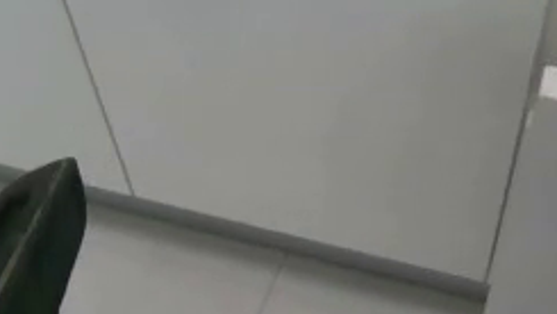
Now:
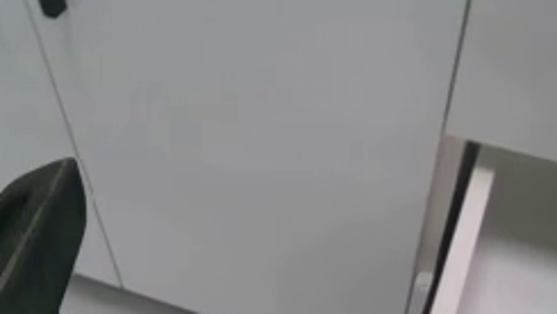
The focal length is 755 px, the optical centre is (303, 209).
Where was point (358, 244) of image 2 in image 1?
[446, 70]
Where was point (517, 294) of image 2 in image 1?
out of view
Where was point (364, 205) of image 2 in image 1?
out of view
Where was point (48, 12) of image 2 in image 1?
out of view
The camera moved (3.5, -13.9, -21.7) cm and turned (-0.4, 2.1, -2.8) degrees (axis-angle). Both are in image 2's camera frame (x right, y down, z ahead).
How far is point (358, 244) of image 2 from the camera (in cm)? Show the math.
In image 1: (446, 70)
Lens distortion: small
Corrected for the turn = (446, 70) rotated by (0.4, -2.1, 2.8) degrees = (424, 72)
Disparity in y = 72 - 244 = -172 px
Pixels from centre = 72 - 209 = -137 px
Depth = (focal length * move down - pixels from centre * move ahead) / disparity = (755 * (-13.9) - (-137) * (-21.7)) / (-172) = (-10494.5 - 2972.9) / (-172) = -13467.4 / (-172) = 78.3 cm
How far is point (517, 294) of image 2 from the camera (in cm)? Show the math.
In image 1: out of view, so can't triangulate
Depth by eye ~ 73.6 cm
